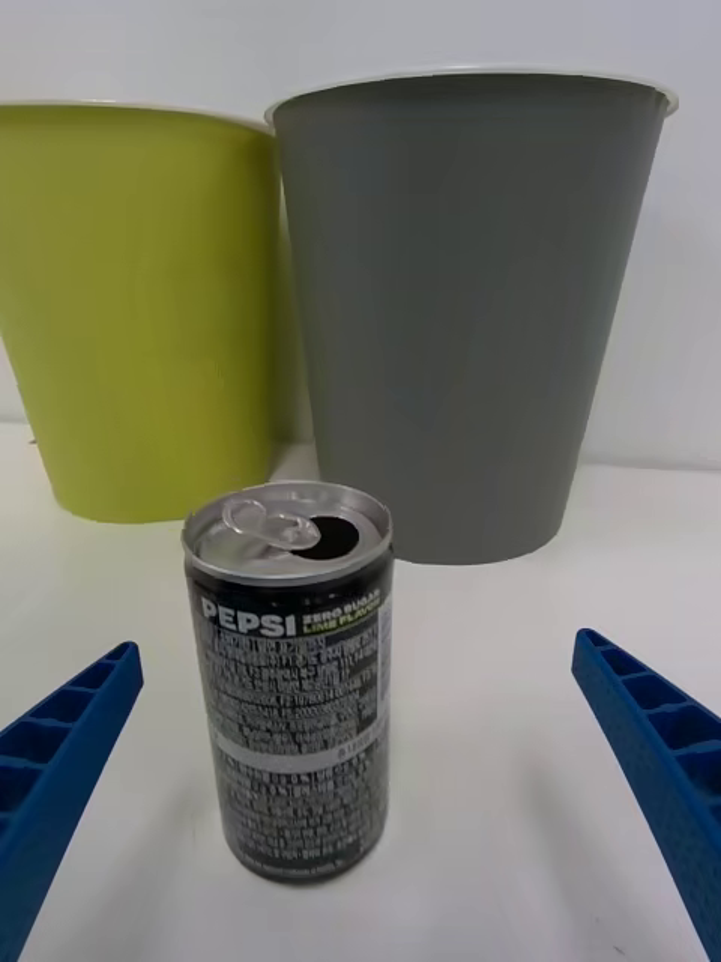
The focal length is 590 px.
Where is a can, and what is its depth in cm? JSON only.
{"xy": [292, 612], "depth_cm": 12.7}
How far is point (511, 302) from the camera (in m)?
0.27
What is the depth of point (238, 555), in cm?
13.4
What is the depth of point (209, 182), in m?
0.31
